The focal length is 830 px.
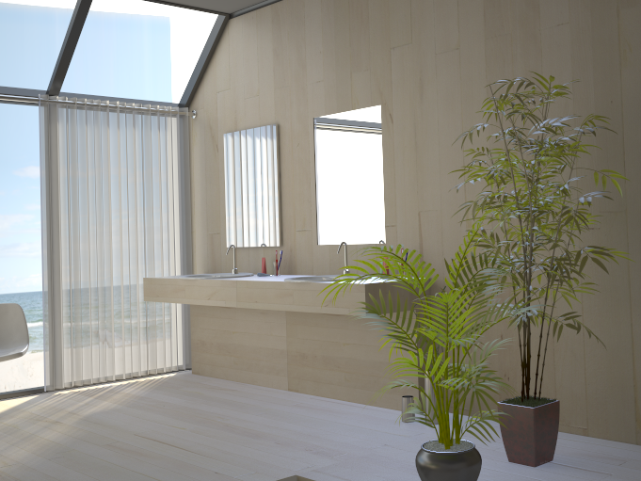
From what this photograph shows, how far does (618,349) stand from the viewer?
156 inches

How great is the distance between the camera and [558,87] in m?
3.58

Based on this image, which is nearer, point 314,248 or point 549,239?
point 549,239

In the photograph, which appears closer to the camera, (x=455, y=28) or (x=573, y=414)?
(x=573, y=414)

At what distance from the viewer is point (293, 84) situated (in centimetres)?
580

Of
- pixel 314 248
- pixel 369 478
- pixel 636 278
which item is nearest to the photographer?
pixel 369 478

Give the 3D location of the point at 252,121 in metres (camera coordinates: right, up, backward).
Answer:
(-0.50, 0.88, -6.17)

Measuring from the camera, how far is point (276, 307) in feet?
16.9

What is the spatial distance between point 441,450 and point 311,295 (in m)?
1.83

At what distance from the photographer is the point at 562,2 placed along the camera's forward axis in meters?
4.14

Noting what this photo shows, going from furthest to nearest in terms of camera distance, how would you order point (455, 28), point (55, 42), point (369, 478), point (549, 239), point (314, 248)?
1. point (55, 42)
2. point (314, 248)
3. point (455, 28)
4. point (369, 478)
5. point (549, 239)

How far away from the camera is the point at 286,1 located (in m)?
5.83

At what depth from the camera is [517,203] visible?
3666mm

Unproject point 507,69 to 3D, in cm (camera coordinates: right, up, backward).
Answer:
(101, 92, -441)

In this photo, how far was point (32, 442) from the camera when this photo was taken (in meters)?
4.57

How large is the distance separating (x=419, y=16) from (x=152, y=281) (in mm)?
2809

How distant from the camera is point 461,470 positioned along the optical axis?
3.14m

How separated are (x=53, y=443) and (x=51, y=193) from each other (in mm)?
2131

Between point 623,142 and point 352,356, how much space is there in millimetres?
2171

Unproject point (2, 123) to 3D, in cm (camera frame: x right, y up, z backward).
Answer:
(-581, 215, -1558)

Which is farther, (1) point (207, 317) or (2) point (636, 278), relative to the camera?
(1) point (207, 317)

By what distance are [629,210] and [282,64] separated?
113 inches

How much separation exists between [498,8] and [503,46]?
0.21 m
